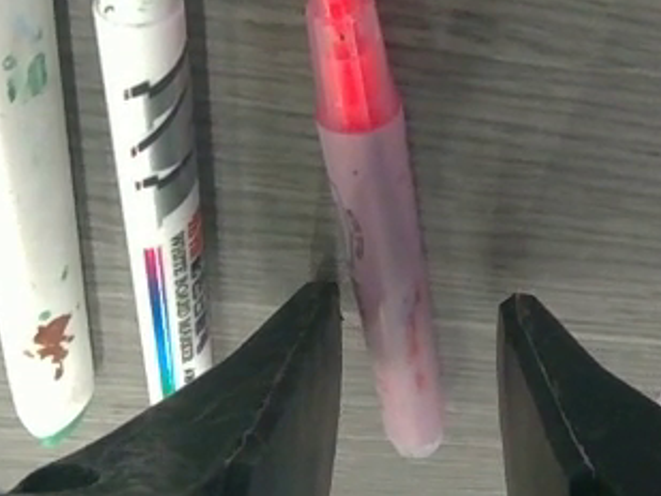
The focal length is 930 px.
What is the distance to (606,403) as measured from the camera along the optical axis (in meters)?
0.093

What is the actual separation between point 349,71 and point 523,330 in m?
0.040

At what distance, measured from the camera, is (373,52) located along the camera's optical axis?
0.109 m

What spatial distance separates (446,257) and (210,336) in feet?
0.141

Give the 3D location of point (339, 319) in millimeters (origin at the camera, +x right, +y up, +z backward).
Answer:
(2, -11, -148)

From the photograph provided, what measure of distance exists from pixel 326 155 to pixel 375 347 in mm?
40

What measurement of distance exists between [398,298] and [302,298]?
0.014 metres

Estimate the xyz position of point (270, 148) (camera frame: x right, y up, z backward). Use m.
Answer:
(-0.008, 0.014, -0.129)

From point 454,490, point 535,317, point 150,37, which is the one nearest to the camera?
point 150,37

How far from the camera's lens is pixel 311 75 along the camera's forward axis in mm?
119

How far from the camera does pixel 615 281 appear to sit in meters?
0.151

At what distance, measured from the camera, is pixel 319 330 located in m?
0.125

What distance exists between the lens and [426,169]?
13.2 cm

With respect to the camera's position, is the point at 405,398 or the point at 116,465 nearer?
the point at 116,465

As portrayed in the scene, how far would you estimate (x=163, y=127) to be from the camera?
0.114 metres

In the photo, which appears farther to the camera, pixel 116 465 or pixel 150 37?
pixel 150 37

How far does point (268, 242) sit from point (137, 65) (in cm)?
4.3

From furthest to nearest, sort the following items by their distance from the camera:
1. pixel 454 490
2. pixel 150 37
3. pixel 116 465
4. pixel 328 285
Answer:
1. pixel 454 490
2. pixel 328 285
3. pixel 150 37
4. pixel 116 465

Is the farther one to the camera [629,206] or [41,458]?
[41,458]

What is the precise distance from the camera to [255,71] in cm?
11.9

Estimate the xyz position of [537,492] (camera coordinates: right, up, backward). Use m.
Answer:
(0.021, -0.024, -0.092)

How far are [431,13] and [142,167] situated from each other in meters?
0.041

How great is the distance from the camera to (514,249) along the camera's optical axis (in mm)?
144
